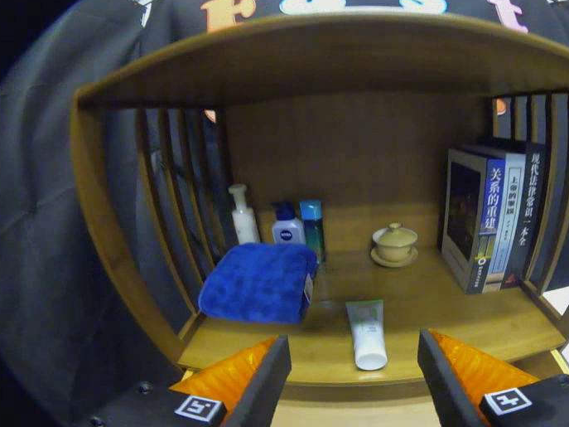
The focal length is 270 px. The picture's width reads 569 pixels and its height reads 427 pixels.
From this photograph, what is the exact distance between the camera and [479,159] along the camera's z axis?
29.7cm

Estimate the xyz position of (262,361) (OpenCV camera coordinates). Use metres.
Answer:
(-0.015, 0.079, 0.111)

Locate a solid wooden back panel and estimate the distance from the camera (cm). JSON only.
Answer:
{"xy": [354, 155], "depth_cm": 50.7}

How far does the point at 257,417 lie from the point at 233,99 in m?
0.49

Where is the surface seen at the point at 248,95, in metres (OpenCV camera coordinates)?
(-0.073, -0.228, 0.422)

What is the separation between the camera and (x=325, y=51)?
0.21m

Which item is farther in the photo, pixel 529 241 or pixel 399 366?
pixel 529 241

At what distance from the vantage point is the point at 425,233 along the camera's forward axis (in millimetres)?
531

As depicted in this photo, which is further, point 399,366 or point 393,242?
point 393,242

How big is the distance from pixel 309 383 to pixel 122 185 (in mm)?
1016

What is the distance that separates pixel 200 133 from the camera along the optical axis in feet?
1.49

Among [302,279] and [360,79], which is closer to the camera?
[360,79]

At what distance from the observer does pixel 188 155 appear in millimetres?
421

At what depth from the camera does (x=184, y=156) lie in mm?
412

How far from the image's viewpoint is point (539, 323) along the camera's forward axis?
221 mm

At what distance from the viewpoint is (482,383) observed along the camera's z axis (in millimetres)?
61

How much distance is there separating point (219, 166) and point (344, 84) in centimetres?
29.5

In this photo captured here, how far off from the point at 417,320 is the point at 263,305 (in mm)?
222
